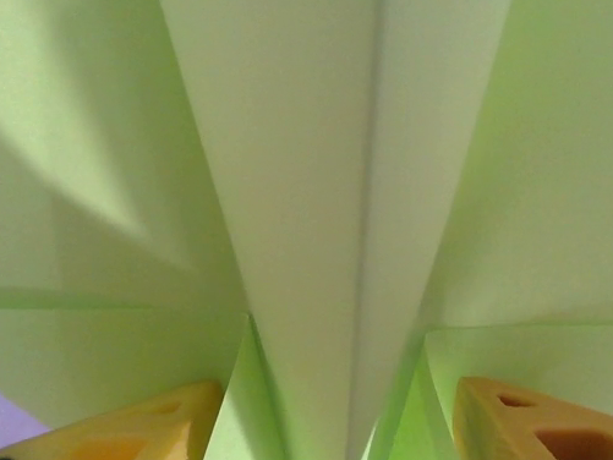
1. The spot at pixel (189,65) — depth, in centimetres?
About 6.5 cm.
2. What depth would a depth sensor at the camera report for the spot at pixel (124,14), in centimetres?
About 6.3 cm.
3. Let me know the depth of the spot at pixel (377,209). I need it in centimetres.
About 6.9 cm.
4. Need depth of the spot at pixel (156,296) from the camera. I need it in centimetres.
About 7.9 cm.
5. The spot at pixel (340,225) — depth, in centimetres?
About 7.0 cm.
